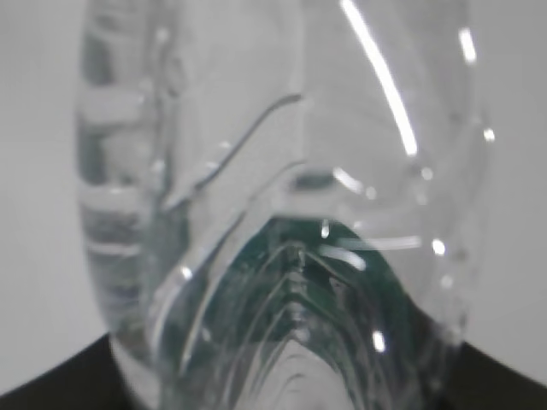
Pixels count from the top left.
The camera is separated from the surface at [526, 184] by 0.296 m.
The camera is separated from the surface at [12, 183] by 0.343 m.
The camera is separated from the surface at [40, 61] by 0.350 m.
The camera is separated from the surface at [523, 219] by 0.296 m.
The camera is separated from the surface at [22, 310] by 0.372 m.
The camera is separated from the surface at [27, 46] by 0.336 m.
